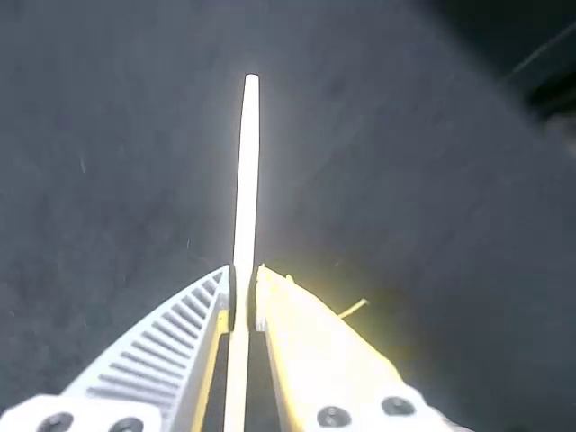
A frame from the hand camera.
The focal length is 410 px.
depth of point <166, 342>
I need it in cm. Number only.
9.6
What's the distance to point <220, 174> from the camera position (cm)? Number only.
26.7
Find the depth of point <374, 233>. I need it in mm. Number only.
278
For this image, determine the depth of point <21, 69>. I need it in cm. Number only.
25.3
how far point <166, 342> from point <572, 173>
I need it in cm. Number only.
32.9
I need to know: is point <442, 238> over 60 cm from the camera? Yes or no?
No
